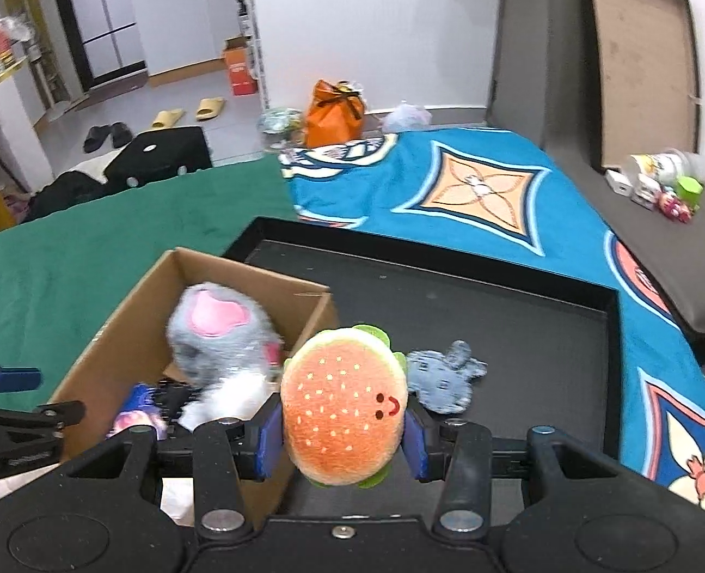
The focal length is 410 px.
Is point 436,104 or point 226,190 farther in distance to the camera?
point 436,104

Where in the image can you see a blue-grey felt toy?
(445, 377)

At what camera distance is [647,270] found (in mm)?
436

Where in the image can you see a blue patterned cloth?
(467,190)

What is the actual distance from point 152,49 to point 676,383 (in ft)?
9.389

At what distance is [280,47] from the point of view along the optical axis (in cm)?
124.3

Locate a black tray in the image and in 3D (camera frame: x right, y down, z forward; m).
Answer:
(496, 317), at (0.138, 0.029, 0.373)

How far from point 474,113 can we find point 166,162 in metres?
1.238

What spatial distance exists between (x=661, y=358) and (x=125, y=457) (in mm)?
439

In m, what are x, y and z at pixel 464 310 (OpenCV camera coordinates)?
(0.109, 0.022, 0.383)

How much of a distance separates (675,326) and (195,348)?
47.9 cm

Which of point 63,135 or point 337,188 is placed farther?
point 63,135

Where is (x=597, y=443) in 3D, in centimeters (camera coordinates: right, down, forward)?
(20.7, 12.9, 27.8)

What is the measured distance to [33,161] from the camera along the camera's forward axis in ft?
4.411

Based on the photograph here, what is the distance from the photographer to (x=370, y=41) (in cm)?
128.4

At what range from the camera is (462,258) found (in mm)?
394

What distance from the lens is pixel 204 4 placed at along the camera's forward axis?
6.224 feet

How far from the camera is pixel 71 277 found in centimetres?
45.9

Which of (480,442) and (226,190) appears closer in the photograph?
(480,442)

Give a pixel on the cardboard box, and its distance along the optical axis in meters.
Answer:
[124,339], 0.283 meters

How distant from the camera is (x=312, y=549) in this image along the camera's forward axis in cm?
5.0

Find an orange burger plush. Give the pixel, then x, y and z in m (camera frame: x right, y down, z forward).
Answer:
(342, 408), at (-0.003, 0.035, 0.114)
